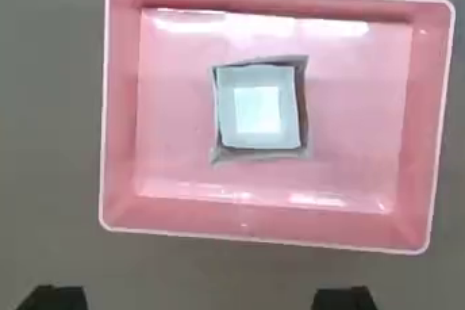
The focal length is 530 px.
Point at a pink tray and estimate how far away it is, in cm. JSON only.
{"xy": [377, 50], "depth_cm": 57.2}
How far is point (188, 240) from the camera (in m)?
0.613
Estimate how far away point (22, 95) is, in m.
0.602
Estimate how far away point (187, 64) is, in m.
0.586
